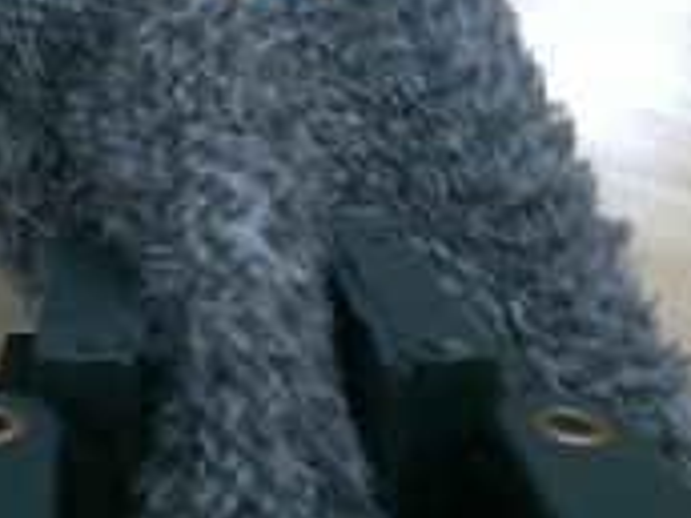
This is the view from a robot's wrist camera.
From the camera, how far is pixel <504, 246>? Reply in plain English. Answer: The camera sees pixel <504, 246> at a depth of 11.4 centimeters.
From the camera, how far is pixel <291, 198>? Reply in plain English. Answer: The camera sees pixel <291, 198> at a depth of 9.3 centimeters.
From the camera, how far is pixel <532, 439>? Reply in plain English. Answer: The camera sees pixel <532, 439> at a depth of 7.4 centimeters.
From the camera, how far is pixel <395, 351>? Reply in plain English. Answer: The camera sees pixel <395, 351> at a depth of 7.8 centimeters.
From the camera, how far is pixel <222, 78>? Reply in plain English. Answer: The camera sees pixel <222, 78> at a depth of 9.7 centimeters.
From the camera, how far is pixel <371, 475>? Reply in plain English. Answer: The camera sees pixel <371, 475> at a depth of 8.0 centimeters.
